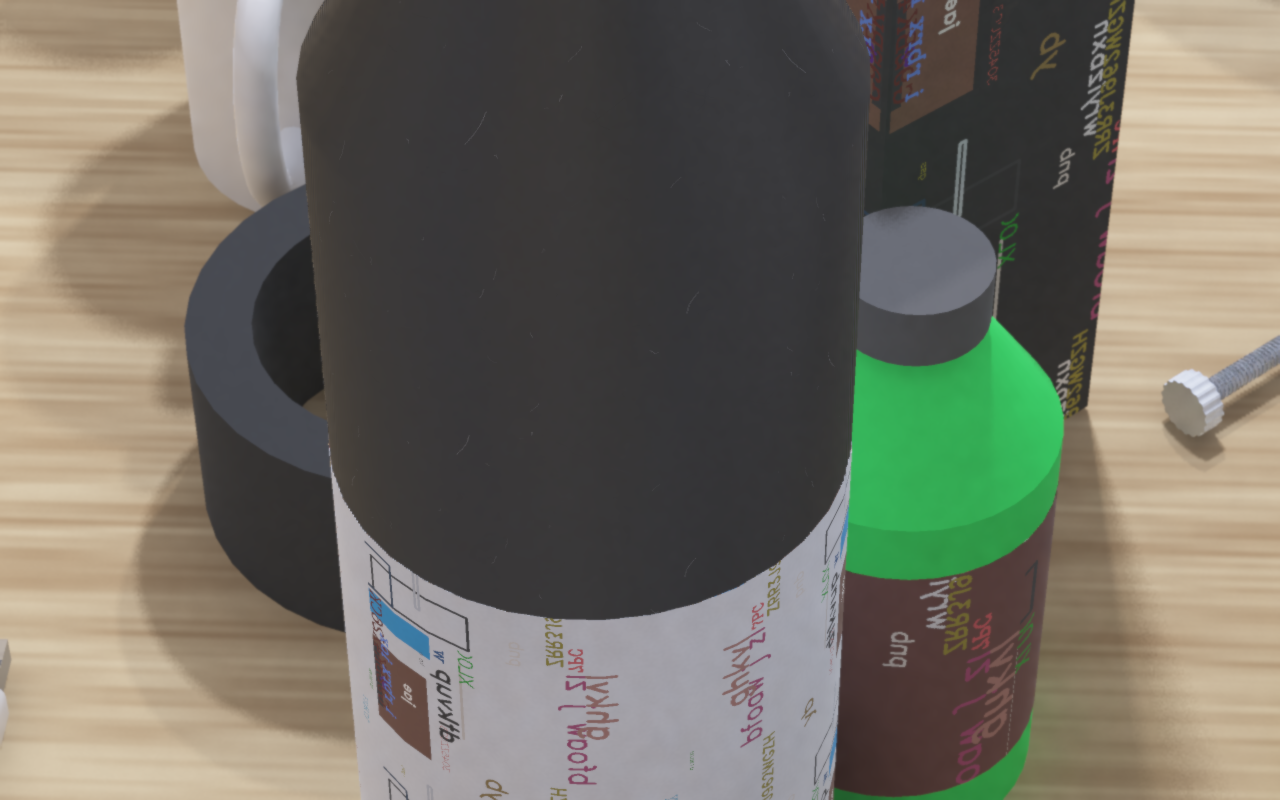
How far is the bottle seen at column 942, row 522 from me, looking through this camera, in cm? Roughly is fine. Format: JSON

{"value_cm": 67}

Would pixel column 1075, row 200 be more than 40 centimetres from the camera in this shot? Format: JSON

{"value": true}

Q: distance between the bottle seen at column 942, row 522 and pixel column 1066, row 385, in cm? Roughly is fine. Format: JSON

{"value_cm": 15}

